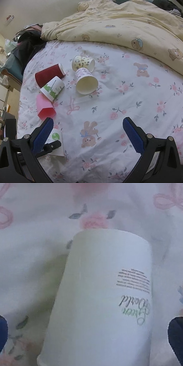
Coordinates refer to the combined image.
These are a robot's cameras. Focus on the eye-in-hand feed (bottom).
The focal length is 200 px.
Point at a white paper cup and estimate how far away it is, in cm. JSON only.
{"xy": [102, 310], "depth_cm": 9.3}
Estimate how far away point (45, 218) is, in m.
0.140
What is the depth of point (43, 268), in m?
0.138
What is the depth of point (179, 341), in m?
0.094
